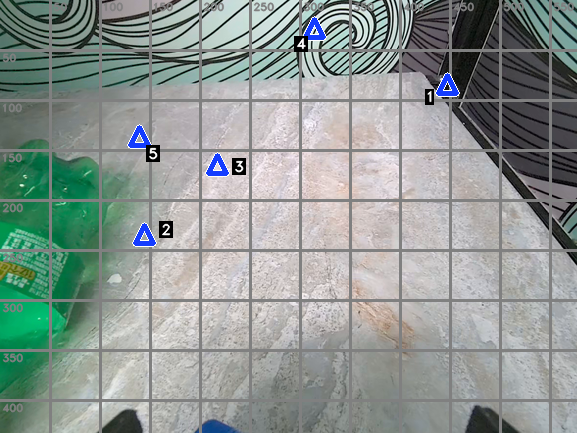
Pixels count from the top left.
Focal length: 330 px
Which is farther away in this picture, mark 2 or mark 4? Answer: mark 4
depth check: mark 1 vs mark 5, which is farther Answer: mark 1
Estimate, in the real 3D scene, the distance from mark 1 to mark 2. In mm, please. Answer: 415 mm
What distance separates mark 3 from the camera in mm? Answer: 294 mm
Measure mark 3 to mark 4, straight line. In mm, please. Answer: 219 mm
